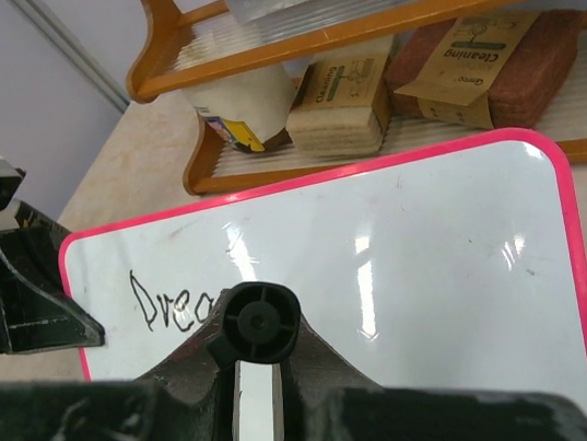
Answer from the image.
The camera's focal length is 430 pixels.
Depth to the surface at (567, 163), please. Answer: In camera coordinates, the surface at (567, 163) has a depth of 20.5 cm.
Depth to the surface at (36, 298), please. Answer: In camera coordinates, the surface at (36, 298) has a depth of 32.9 cm.
Depth to the surface at (269, 241), please. Answer: In camera coordinates, the surface at (269, 241) has a depth of 27.0 cm.
Depth to the surface at (565, 114), please. Answer: In camera coordinates, the surface at (565, 114) has a depth of 41.3 cm.
Depth to the surface at (351, 370), please. Answer: In camera coordinates, the surface at (351, 370) has a depth of 8.4 cm.
Depth to the surface at (454, 208), please. Answer: In camera coordinates, the surface at (454, 208) has a depth of 22.6 cm.
